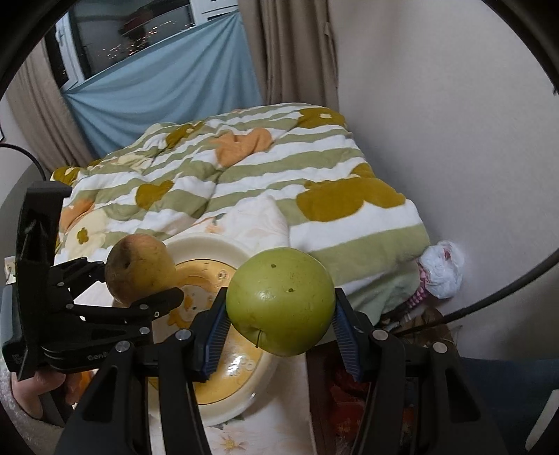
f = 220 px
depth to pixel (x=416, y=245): 35 cm
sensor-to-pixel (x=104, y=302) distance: 23 cm
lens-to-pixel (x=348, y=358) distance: 7 cm
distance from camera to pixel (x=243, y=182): 64 cm
